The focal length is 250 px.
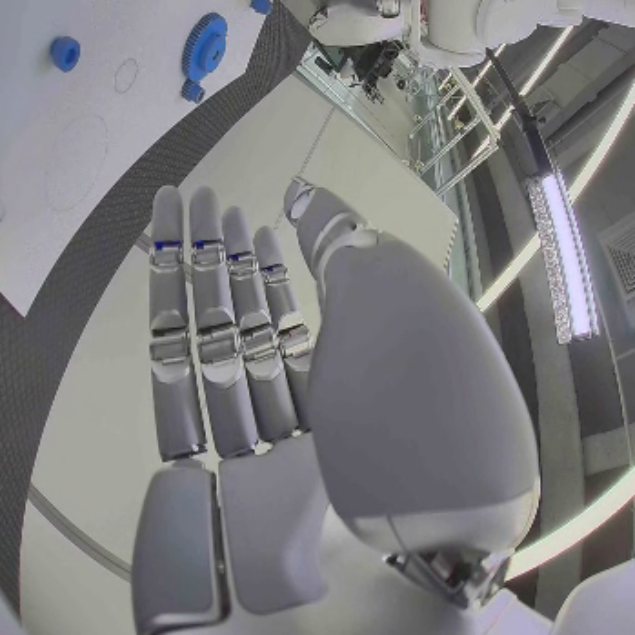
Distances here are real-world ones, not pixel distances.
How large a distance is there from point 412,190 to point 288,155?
68.6 centimetres

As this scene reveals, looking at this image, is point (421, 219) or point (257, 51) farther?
point (421, 219)

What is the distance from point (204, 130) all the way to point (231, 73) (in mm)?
90

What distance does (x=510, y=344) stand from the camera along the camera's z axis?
6.170ft

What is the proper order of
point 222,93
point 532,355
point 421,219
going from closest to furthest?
point 222,93
point 421,219
point 532,355

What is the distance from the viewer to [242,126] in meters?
0.959

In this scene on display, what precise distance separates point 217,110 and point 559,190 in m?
0.823

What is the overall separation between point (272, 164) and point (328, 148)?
11.40 inches

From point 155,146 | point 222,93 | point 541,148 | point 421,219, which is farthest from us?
point 421,219

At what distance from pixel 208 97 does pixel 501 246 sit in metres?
2.947

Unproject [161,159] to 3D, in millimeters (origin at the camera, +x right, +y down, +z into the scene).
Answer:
(-211, -158, 262)

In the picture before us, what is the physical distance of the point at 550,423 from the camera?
137.3cm

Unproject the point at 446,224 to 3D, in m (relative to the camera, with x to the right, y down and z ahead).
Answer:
(0.787, -0.447, 1.320)

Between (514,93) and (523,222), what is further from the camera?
(523,222)

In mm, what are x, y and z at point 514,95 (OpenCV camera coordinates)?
(579, -524, 454)

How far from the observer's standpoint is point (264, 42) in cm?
31.3

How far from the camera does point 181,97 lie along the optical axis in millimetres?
212

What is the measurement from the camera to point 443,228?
1322 millimetres

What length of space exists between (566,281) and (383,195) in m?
0.953

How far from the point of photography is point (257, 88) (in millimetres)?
445

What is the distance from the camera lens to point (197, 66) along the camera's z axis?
0.597 feet

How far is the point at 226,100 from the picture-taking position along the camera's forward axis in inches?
13.66

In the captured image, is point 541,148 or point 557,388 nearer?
point 541,148
